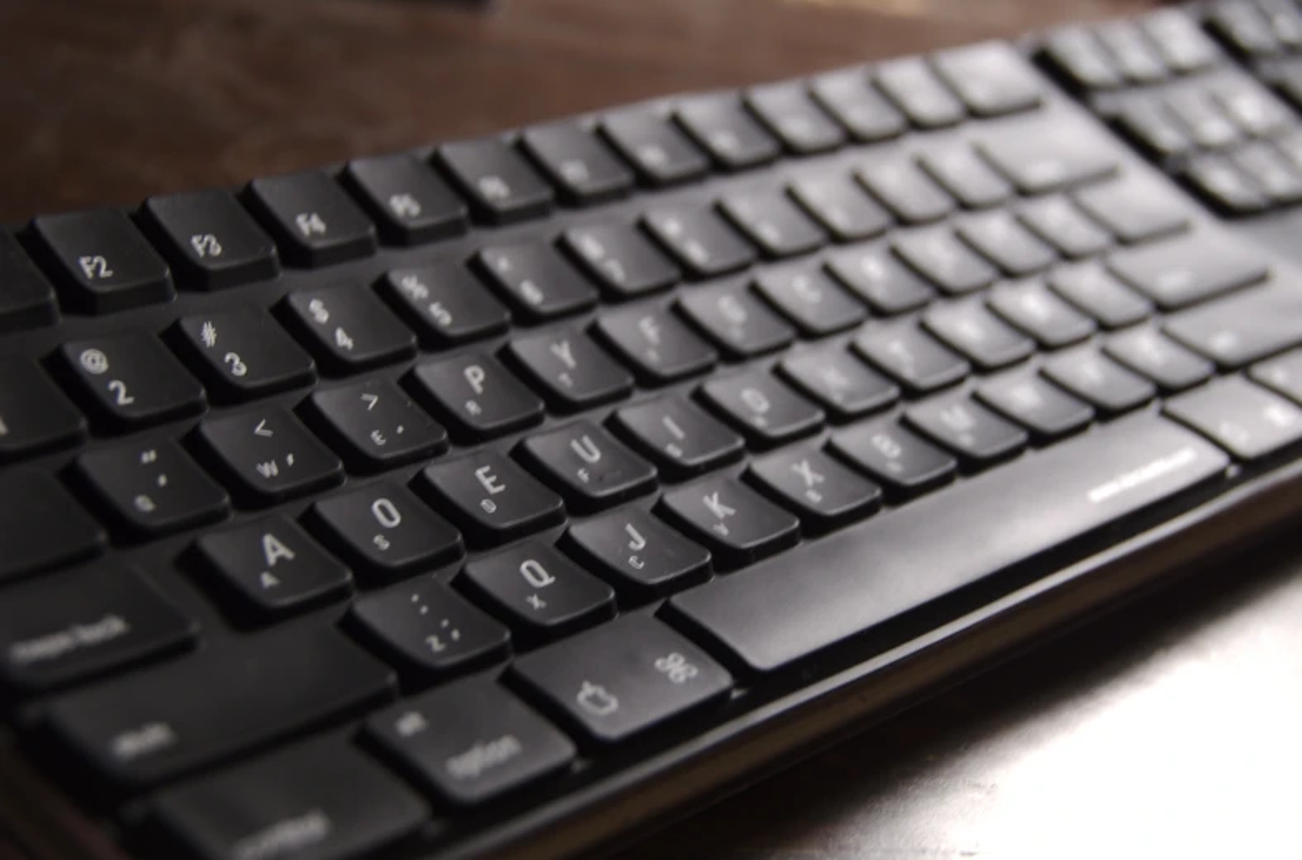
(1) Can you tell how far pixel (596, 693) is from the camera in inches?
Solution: ~13.3 in
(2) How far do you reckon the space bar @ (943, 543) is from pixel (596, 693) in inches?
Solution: ~3.1 in
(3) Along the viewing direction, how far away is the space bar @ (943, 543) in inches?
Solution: ~15.1 in
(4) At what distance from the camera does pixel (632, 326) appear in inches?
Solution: ~16.1 in
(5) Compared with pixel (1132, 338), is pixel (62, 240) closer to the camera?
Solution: Yes
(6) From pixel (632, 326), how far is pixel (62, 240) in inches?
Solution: ~4.1 in
